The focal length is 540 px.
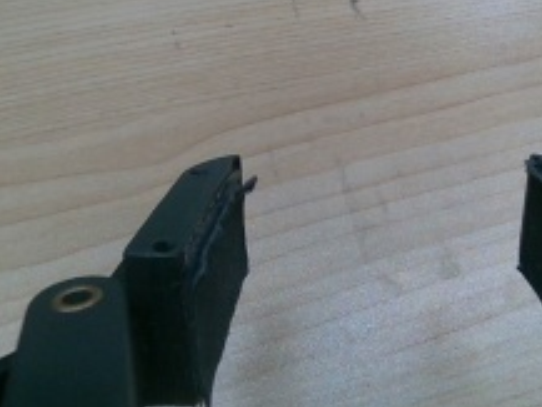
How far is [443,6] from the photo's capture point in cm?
18.4

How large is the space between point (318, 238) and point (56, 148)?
86 mm

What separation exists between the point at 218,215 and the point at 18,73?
0.437ft

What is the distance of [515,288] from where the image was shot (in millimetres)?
139

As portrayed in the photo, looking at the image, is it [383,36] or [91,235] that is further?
[383,36]

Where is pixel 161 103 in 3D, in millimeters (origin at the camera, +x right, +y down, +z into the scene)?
(-35, -32, 176)

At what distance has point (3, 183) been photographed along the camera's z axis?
169 millimetres

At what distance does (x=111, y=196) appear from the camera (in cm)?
16.3

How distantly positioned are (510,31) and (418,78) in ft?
0.131

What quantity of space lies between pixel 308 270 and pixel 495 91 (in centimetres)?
8.5

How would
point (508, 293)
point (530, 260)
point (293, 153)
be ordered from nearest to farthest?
point (530, 260) < point (508, 293) < point (293, 153)

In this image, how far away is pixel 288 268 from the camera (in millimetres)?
148

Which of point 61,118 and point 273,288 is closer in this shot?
point 273,288

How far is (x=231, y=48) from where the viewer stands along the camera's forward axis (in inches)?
7.25

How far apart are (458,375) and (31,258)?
117 mm

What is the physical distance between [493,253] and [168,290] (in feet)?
0.335

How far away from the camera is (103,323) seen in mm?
67

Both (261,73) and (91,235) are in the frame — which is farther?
(261,73)

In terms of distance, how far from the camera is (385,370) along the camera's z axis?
13.4 cm

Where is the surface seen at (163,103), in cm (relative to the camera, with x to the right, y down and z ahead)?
(-3.4, -3.2, 17.6)

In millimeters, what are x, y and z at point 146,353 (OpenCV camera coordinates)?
(-16, 20, 76)

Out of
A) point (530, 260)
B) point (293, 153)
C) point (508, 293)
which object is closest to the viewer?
point (530, 260)

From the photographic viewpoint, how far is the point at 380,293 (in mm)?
142
